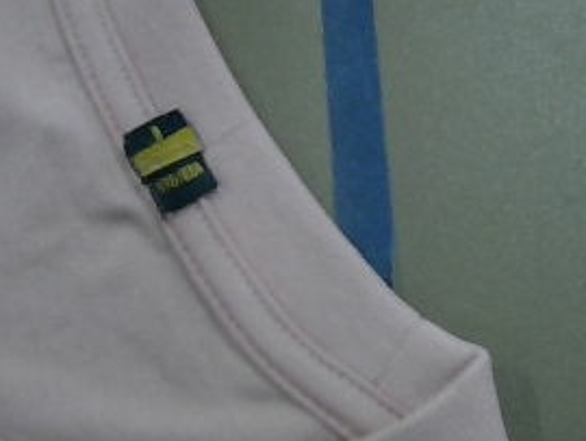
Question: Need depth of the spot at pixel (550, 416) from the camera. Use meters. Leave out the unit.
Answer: 0.164

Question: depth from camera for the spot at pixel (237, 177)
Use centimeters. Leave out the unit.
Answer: 18.0

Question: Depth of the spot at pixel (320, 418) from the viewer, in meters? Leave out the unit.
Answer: 0.167

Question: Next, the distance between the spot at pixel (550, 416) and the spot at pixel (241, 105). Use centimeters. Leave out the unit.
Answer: 7.7

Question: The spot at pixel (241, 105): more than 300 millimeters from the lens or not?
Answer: No.

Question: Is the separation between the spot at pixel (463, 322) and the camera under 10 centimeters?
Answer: No.

